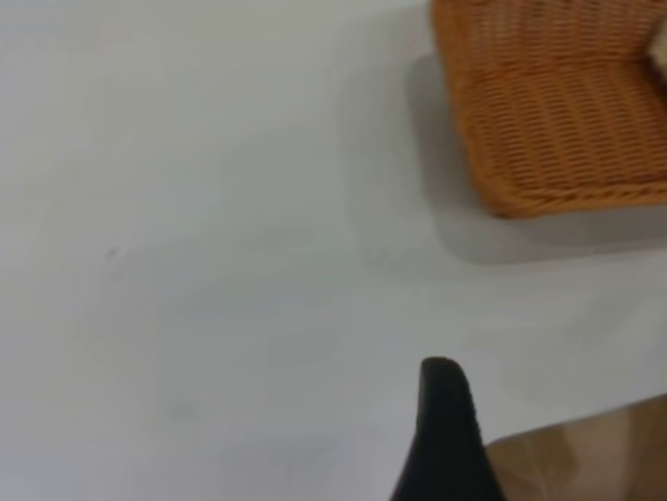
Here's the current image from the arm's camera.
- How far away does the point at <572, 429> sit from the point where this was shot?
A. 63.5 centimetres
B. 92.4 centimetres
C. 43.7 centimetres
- C. 43.7 centimetres
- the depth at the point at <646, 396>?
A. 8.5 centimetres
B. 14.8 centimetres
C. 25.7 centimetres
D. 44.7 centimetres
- D. 44.7 centimetres
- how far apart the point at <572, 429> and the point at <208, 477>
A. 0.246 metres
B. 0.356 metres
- A. 0.246 metres
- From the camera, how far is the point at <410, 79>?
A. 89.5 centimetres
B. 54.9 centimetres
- B. 54.9 centimetres
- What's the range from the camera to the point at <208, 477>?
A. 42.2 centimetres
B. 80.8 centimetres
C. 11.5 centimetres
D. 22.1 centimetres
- A. 42.2 centimetres
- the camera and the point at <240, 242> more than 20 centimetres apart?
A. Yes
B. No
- A. Yes
